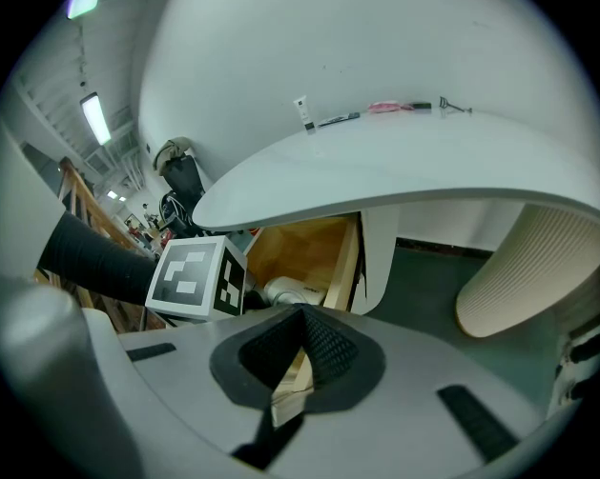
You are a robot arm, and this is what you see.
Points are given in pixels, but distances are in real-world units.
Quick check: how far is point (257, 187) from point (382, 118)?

346 mm

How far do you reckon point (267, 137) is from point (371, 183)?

800 mm

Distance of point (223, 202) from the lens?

189 mm

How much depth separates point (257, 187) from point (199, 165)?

1020 mm

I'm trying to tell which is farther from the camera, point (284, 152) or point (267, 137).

point (267, 137)

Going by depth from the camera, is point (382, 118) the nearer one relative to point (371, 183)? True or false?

false

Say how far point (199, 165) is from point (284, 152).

1470 mm

